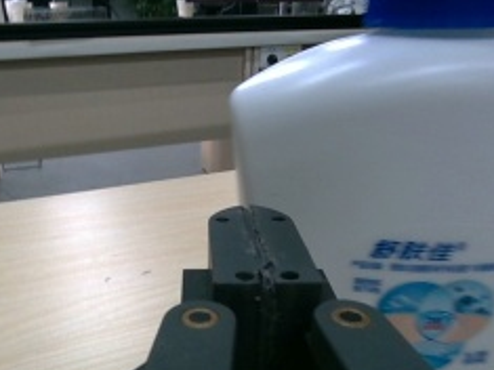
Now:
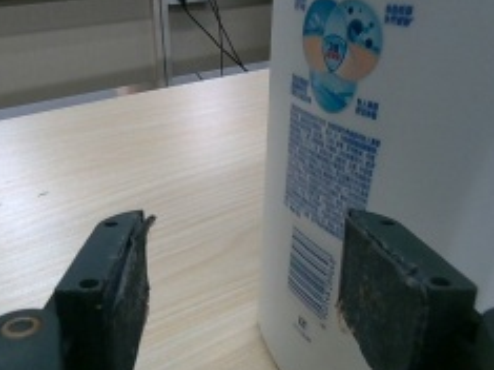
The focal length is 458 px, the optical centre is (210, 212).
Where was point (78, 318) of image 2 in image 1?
on the gripper
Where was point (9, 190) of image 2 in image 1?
[117, 263]
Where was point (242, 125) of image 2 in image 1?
hidden
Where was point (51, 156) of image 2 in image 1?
[153, 232]
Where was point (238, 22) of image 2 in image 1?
hidden
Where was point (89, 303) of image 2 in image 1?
on the gripper
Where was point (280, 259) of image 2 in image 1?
out of view
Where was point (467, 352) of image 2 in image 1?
on the gripper
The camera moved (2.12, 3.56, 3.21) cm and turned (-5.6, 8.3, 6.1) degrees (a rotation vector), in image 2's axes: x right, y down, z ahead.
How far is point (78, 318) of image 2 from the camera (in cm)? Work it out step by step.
Same point in image 1: it moves with the camera, so can't triangulate
Estimated depth ≈ 7.1 cm
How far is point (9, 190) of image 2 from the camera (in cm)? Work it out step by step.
Same point in image 1: (117, 263)
Lens distortion: small
Corrected for the turn = (117, 263) rotated by (5.6, -8.3, -6.1) degrees = (50, 233)
Disparity in y = 233 - 190 = 43 px
Pixels from centre = 233 - 212 = 21 px
Depth = (focal length × move down - pixels from centre × move ahead) / disparity = (458 × 3.56 - 21 × 3.21) / 43 = (1630.48 - 67.41) / 43 = 1563.07 / 43 = 36.4 cm
